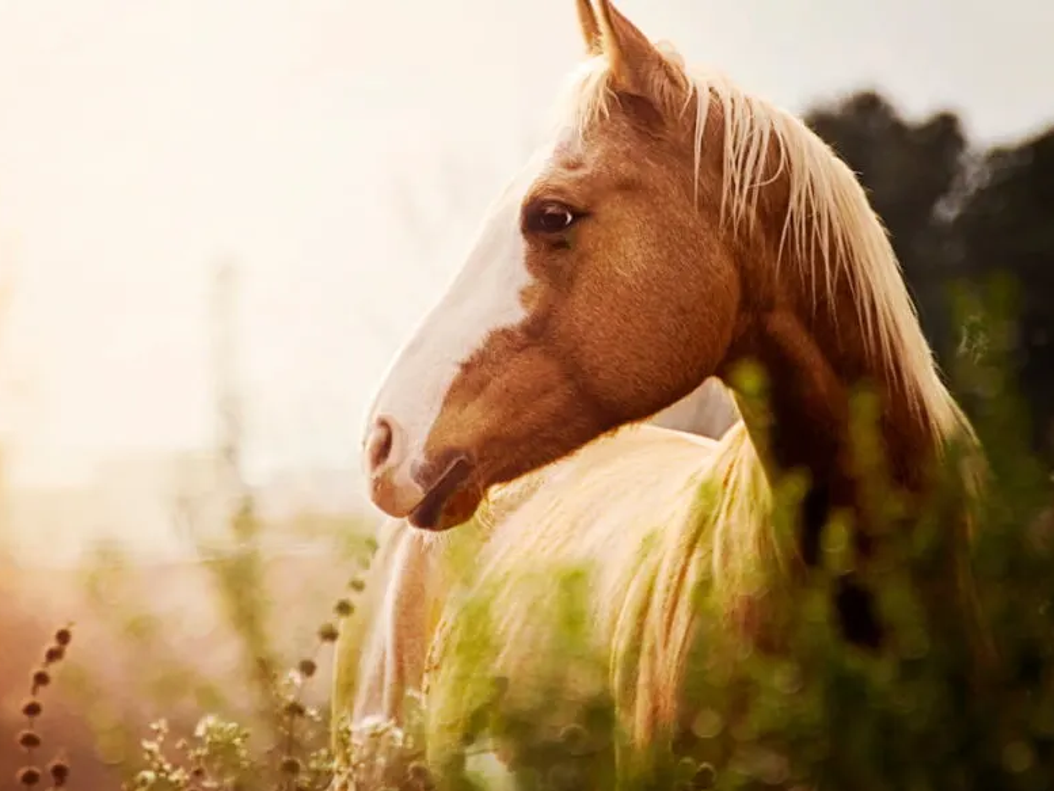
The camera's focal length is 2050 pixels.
### depth of the horse seen at column 425, row 586
(1) 19.1 feet
(2) 10.1 feet
2

